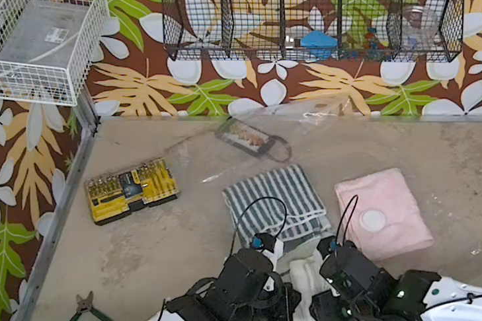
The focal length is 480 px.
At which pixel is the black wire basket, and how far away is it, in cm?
(261, 6), 100.0 cm
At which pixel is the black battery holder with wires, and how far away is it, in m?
(242, 135), 1.174 m
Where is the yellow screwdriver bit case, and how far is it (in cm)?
(111, 196), 105.1 cm
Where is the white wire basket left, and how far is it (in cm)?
(36, 37), 87.6 cm
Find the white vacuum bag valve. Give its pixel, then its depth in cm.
(372, 219), 100.2 cm
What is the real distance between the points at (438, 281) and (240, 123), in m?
0.715
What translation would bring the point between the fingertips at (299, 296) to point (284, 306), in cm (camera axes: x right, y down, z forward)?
-2.4, -1.2, -10.5
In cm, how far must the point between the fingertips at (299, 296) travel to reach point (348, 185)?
29.7
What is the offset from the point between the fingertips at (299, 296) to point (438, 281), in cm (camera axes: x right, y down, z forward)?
17.4, -8.4, -24.3
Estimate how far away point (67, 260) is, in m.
1.017
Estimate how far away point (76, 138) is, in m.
1.225
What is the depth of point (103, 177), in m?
1.079
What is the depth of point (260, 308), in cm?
72.3
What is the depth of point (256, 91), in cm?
120.3
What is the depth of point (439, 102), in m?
1.241
